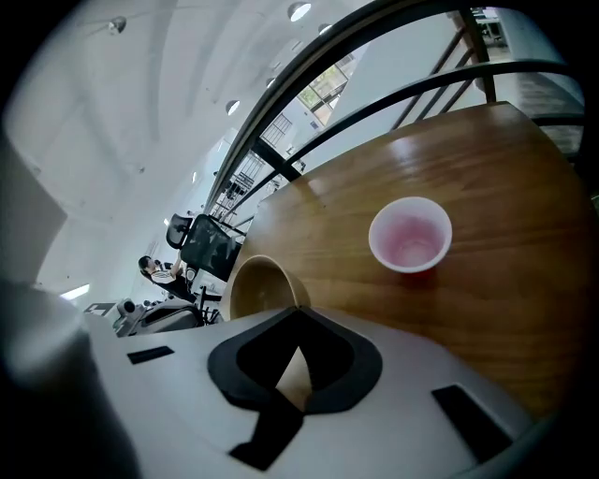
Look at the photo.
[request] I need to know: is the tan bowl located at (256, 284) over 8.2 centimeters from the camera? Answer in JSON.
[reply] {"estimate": true}
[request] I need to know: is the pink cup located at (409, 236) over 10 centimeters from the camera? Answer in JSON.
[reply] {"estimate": true}
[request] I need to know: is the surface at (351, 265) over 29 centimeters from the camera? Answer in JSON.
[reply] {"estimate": false}
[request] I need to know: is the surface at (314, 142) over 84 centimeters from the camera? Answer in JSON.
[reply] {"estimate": false}
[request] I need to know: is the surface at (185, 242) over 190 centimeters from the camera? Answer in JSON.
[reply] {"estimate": false}
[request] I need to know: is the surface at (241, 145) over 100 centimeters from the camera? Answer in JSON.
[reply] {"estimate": false}
